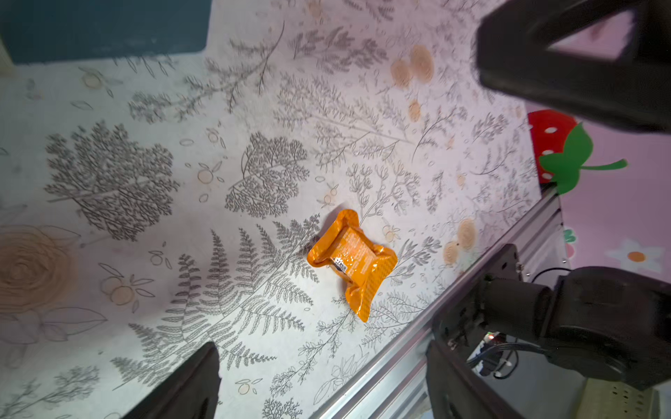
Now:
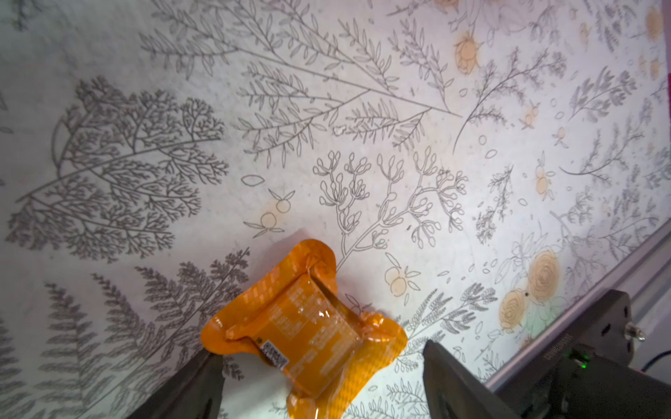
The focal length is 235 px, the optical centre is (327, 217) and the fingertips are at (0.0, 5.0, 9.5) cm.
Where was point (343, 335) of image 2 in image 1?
[368, 254]
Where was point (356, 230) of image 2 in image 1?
[367, 205]
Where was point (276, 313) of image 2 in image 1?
[339, 245]
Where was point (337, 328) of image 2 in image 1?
[365, 251]
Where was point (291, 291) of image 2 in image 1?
[343, 234]
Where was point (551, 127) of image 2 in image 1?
[462, 148]
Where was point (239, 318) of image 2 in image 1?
[318, 248]
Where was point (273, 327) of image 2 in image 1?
[338, 251]
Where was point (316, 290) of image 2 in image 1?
[352, 233]
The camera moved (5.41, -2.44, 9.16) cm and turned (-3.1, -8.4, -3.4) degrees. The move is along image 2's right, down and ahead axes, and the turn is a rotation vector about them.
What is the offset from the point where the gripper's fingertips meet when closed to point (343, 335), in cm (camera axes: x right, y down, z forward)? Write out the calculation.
Match in image 1: (368, 254)
Lens distortion: small
Without the rotation = (368, 254) rotated by (3.1, 8.4, 3.4) degrees = (402, 246)
Disparity in y = 246 - 335 = -89 px
Pixels from centre = 246 - 217 = 29 px
Depth = (focal length × move down - pixels from centre × move ahead) / disparity = (235 × (-2.44) - 29 × 9.16) / (-89) = (-573.4 - 265.64) / (-89) = -839.04 / (-89) = 9.4 cm
Right of the camera ≈ 0.7 cm
Down from the camera ≈ 4.4 cm
Offset = (right, down, depth) - fingertips = (0.7, 4.4, 9.4) - (0.0, 5.0, 9.5) = (0.7, -0.6, -0.1) cm
Between the fingers? yes
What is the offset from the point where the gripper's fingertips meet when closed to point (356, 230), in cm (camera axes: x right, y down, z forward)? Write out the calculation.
Match in image 1: (367, 205)
Lens distortion: small
Without the rotation = (367, 205) rotated by (3.1, 8.4, 3.4) degrees = (405, 195)
Disparity in x = 405 - 356 = 49 px
Pixels from centre = 405 - 327 = 78 px
Depth = (focal length × move right - pixels from centre × move ahead) / disparity = (235 × 5.41 - 78 × 9.16) / 49 = (1271.35 - 714.48) / 49 = 556.87 / 49 = 11.4 cm
Right of the camera = (x - centre x) × depth / focal length = (356 - 327) × 11.4 / 235 = 1.4 cm
Down from the camera = (y - centre y) × depth / focal length = (230 - 217) × 11.4 / 235 = 0.6 cm
Offset = (right, down, depth) - fingertips = (1.4, 0.6, 11.4) - (0.0, 5.0, 9.5) = (1.4, -4.4, 1.9) cm
Between the fingers? no
